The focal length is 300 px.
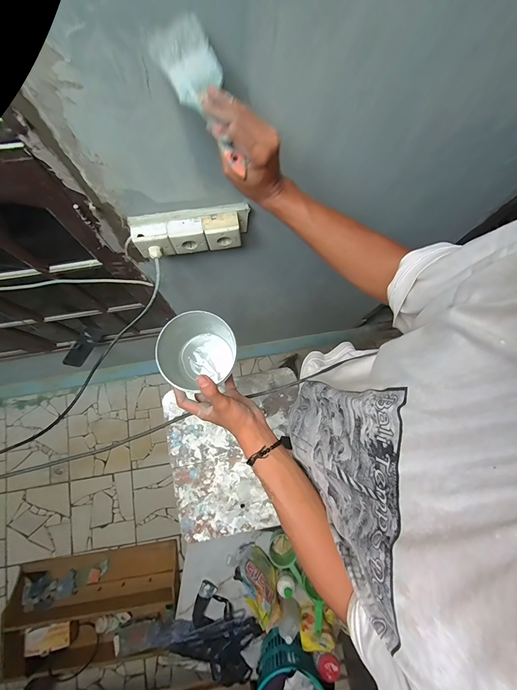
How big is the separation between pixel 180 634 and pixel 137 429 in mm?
1250

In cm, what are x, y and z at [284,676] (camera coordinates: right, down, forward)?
(10.8, 134.6, 121.4)

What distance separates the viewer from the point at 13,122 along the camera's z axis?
0.489m

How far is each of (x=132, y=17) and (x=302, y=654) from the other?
204.6cm

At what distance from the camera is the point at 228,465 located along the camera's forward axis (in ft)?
2.415

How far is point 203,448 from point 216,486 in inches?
3.71

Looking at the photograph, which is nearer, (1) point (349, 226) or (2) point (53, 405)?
(1) point (349, 226)

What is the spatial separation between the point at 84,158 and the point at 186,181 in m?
0.195

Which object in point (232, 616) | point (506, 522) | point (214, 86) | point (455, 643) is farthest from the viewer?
point (232, 616)

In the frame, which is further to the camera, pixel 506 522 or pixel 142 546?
pixel 142 546

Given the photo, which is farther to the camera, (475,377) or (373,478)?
(373,478)

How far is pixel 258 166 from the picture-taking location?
0.402 m

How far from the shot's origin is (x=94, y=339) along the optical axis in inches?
60.94

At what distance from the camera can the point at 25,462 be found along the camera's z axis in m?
2.216

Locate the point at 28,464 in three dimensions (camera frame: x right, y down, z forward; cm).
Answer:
(-171.0, 88.4, 223.0)

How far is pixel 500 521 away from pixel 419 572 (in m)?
0.076

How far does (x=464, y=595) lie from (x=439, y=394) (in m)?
0.117

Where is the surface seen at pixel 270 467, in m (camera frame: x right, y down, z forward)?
(0.017, 0.180, 0.441)

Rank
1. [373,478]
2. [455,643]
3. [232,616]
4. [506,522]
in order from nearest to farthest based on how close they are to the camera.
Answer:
[506,522], [455,643], [373,478], [232,616]

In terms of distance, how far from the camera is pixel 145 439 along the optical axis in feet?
7.650

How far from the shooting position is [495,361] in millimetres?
188

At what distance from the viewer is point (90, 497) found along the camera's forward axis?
227.0 cm

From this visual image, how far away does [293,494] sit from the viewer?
0.429m
